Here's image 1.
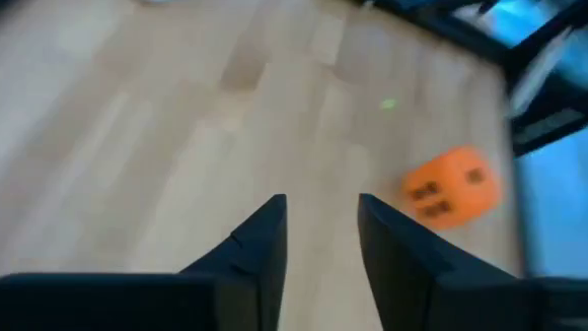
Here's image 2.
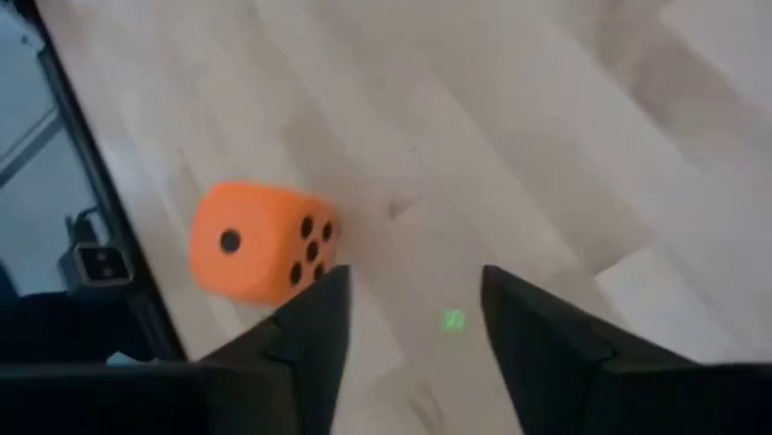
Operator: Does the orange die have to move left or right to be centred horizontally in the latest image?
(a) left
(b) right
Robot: b
